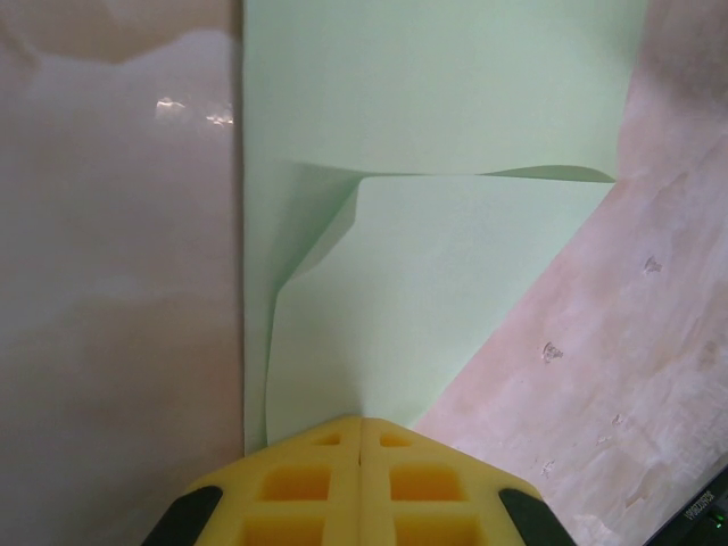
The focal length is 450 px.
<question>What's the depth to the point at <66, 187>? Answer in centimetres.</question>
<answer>Estimated at 5.2 cm.</answer>
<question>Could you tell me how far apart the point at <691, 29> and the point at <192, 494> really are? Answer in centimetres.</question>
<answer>Somewhere around 15.2 cm.</answer>
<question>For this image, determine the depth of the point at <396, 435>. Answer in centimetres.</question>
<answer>About 8.2 cm.</answer>
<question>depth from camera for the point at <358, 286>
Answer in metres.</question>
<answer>It's about 0.081 m away.</answer>
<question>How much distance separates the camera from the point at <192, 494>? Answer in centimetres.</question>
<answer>Looks like 6.3 cm.</answer>
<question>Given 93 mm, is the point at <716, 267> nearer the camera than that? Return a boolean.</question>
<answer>false</answer>
